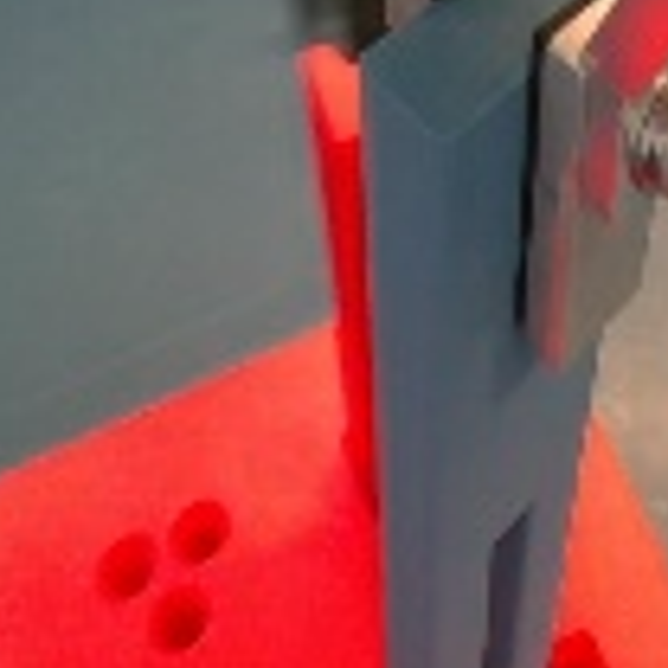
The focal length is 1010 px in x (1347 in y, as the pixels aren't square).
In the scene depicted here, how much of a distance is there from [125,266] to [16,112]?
0.09 m

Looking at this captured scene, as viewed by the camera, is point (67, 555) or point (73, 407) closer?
point (67, 555)

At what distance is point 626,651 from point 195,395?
13.6 centimetres

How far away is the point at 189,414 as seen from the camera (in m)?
0.30

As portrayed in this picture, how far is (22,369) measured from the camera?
0.39 meters

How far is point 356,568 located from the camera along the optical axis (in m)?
0.27

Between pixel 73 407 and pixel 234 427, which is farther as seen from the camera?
pixel 73 407

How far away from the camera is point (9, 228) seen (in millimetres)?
424

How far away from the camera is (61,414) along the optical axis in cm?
37.1

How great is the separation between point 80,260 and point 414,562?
26.8 cm

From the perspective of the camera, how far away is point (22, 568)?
11.03 inches

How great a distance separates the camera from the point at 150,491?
0.29 m

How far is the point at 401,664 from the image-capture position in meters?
0.19

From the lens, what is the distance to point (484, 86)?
0.12m

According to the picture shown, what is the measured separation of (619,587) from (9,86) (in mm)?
330

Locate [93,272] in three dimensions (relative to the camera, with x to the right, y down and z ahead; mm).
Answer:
(-92, -17, 406)

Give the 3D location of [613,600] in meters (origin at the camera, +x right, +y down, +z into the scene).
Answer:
(0.073, 0.052, 0.252)

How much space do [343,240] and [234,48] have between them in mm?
260

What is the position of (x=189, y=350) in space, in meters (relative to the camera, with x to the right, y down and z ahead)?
(-0.052, 0.005, 0.379)

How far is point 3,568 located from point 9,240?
163 millimetres
